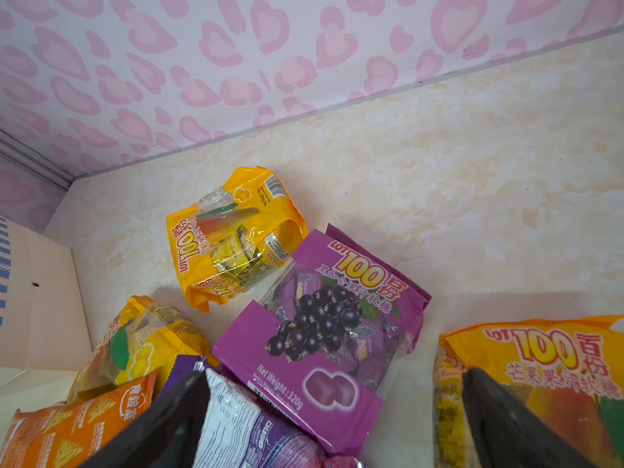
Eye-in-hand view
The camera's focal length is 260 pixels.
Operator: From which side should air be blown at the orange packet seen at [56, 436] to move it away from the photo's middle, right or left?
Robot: Right
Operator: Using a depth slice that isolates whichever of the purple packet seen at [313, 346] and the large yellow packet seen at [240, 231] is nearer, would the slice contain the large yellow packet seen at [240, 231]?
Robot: No
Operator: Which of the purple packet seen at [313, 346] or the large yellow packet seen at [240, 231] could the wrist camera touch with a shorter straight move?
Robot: The purple packet
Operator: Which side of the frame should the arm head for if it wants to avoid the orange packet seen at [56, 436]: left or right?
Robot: Right
